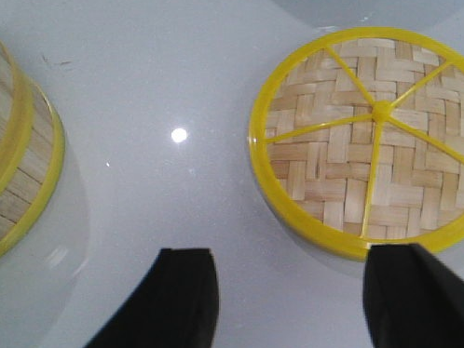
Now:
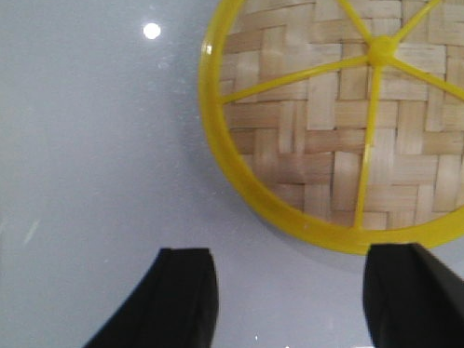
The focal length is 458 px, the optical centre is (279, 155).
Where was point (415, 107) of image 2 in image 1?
[406, 151]
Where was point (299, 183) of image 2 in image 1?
[320, 201]
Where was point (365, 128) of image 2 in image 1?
[370, 163]
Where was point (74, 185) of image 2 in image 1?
[146, 199]
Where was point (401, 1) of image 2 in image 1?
[396, 82]
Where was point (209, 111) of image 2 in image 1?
[255, 148]
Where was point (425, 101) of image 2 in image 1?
[413, 148]
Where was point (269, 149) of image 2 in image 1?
[299, 175]
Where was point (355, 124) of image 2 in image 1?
[362, 160]
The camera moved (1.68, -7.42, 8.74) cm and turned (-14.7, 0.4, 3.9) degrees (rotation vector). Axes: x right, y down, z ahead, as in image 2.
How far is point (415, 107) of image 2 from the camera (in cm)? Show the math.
In image 1: (406, 151)
Lens distortion: small
Corrected for the turn = (406, 151) rotated by (14.7, -0.4, -3.9) degrees = (403, 22)
Shift in y = 22 − 107 = -85 px
Pixels from centre = 22 − 155 = -133 px
Depth = (focal length × move down − pixels from centre × move ahead) / shift = (458 × (-7.42) − (-133) × 8.74) / (-85) = (-3398.36 − (-1162.42)) / (-85) = -2235.94 / (-85) = 26.3 cm
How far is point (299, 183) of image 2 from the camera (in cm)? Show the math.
In image 1: (320, 201)
Lens distortion: small
Corrected for the turn = (320, 201) rotated by (14.7, -0.4, -3.9) degrees = (316, 80)
Shift in y = 80 − 183 = -103 px
Pixels from centre = 80 − 155 = -75 px
Depth = (focal length × move down − pixels from centre × move ahead) / shift = (458 × (-7.42) − (-75) × 8.74) / (-103) = (-3398.36 − (-655.5)) / (-103) = -2742.86 / (-103) = 26.6 cm
